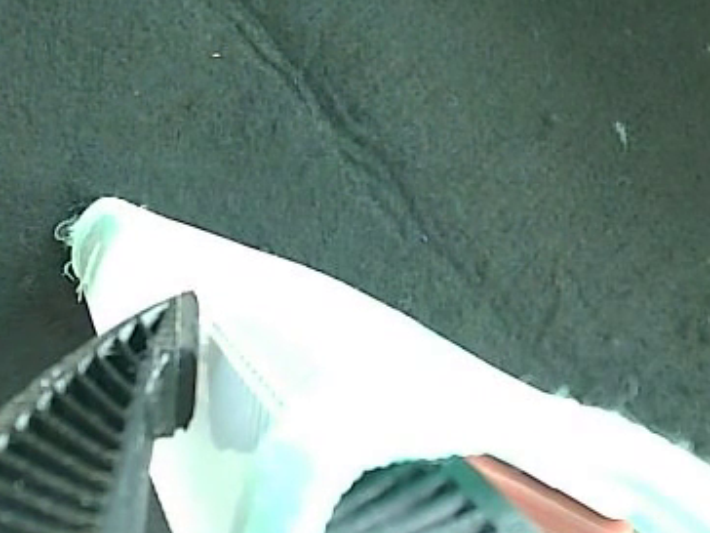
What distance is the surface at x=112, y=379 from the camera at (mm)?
Its depth is about 119 millimetres.
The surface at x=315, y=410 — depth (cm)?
Approximately 10.8 centimetres.
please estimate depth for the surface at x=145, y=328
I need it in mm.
136 millimetres, roughly.
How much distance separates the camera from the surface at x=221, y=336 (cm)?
Estimated at 13.6 centimetres.
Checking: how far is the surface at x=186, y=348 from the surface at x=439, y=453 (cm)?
4.7 centimetres or so.
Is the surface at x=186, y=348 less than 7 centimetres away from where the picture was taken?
no
